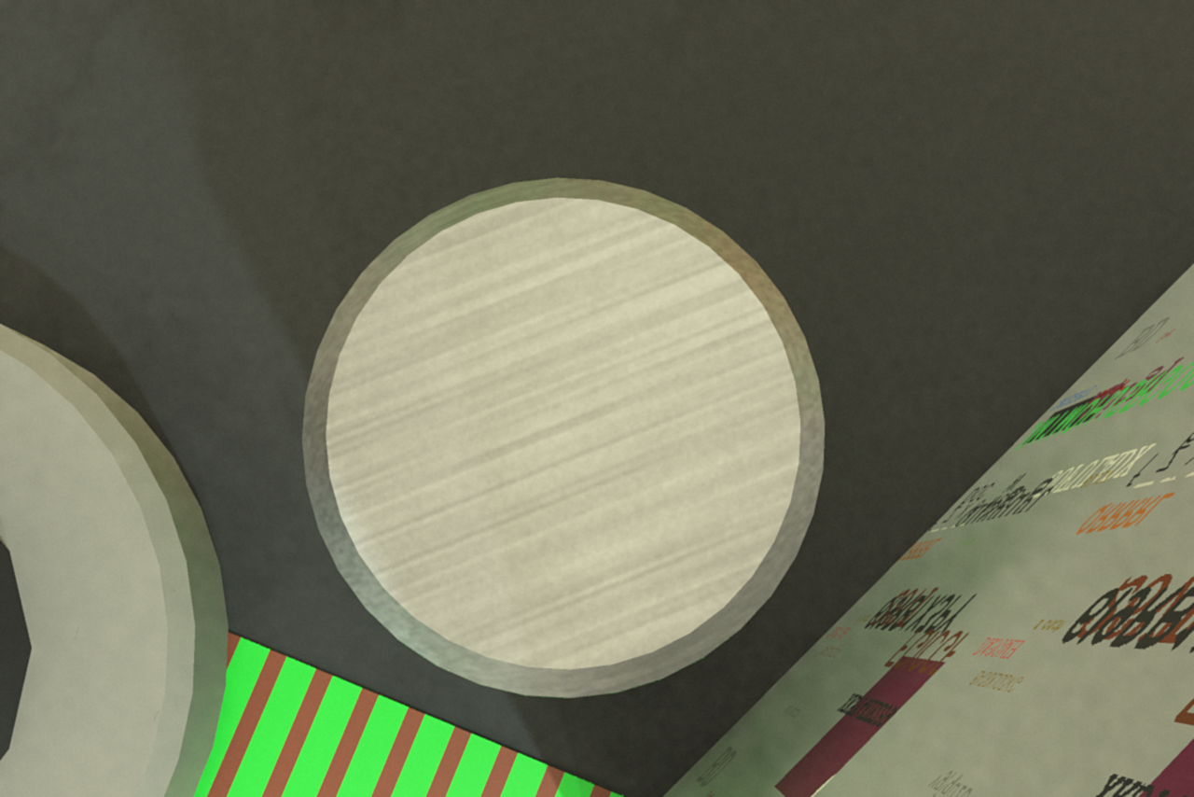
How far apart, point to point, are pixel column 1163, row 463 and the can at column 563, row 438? 3.1 inches
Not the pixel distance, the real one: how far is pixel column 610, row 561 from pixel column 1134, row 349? 5.4 inches
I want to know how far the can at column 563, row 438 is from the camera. 8.4 inches
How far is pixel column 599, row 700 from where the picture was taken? 12.5 inches
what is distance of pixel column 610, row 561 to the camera 8.3 inches
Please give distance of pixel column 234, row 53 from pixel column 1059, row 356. 7.5 inches
